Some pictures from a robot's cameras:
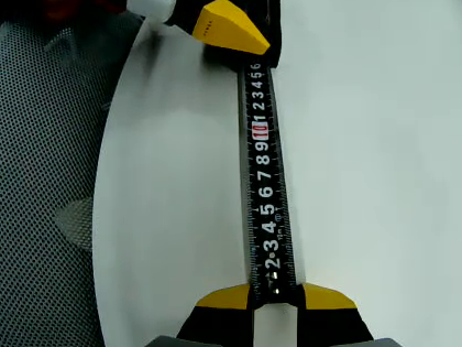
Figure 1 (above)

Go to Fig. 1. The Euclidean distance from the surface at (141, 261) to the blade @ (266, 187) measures 10 centimetres.
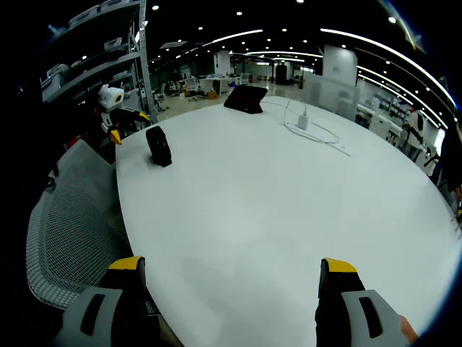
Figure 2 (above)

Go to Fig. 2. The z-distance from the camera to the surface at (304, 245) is 19 centimetres.
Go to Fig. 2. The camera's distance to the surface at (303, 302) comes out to 13 centimetres.
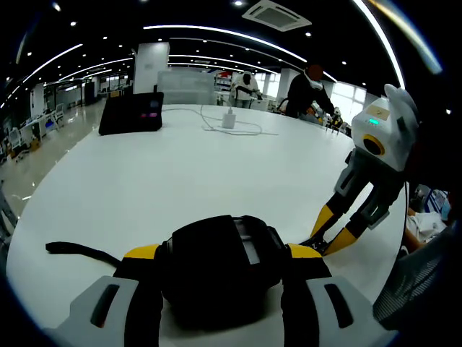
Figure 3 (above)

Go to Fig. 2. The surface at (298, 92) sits 390 centimetres from the camera.
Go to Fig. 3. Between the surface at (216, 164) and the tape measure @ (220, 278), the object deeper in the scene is the surface at (216, 164).
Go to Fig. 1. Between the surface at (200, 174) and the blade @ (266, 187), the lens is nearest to the blade @ (266, 187).
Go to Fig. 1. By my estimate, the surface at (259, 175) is 13 centimetres from the camera.
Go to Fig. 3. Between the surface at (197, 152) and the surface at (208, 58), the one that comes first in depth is the surface at (197, 152).
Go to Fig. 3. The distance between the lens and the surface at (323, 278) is 5 centimetres.
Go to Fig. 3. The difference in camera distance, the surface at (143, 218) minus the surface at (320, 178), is -16 centimetres.
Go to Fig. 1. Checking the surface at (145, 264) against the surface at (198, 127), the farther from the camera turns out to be the surface at (198, 127).
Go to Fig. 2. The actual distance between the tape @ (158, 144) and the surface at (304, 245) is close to 36 centimetres.
